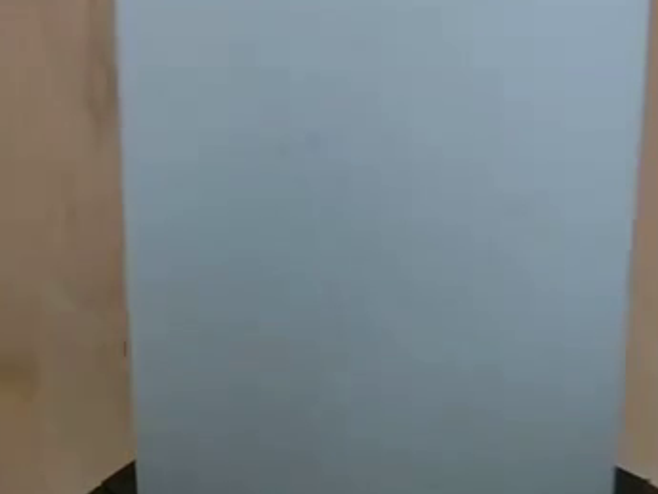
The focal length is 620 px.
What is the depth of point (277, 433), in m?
0.06
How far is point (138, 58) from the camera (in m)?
0.06
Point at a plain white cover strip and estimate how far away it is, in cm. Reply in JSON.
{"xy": [380, 119], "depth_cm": 5.6}
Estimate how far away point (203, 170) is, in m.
0.06
